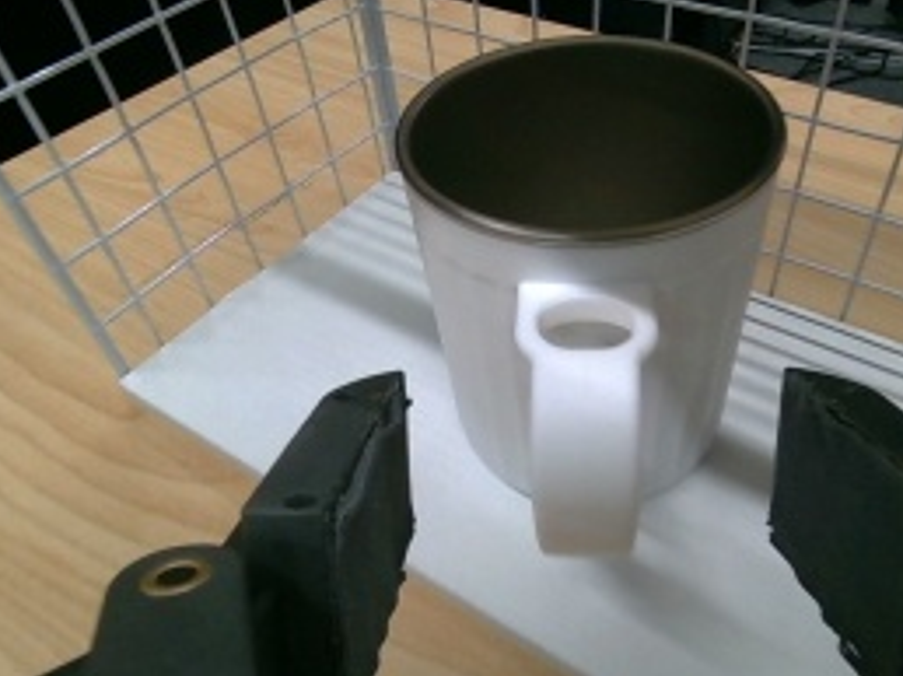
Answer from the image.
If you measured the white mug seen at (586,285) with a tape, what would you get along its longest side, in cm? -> That's around 12.7cm.
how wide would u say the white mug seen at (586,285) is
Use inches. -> My estimate is 3.0in.
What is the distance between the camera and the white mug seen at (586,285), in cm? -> 14.9cm, roughly.
